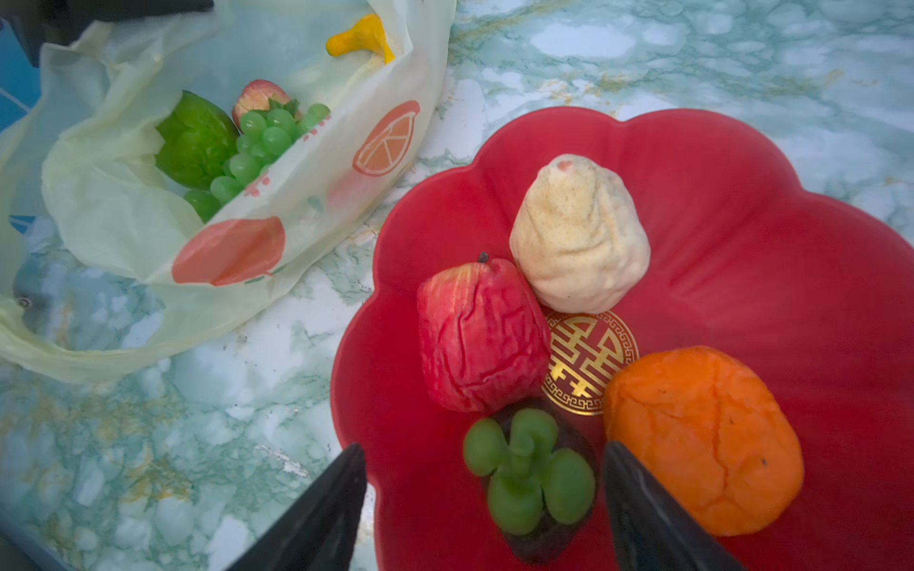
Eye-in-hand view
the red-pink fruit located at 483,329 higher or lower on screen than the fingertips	higher
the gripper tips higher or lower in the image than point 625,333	lower
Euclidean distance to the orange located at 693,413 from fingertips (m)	0.087
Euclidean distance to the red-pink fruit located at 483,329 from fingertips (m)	0.053
